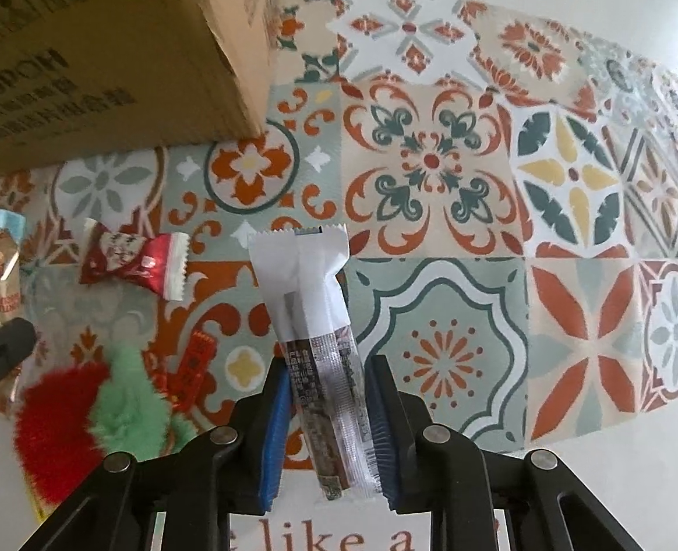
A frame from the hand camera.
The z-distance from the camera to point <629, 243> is 17 cm.
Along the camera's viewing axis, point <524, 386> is 16 cm out.
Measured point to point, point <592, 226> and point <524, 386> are 10 cm apart.
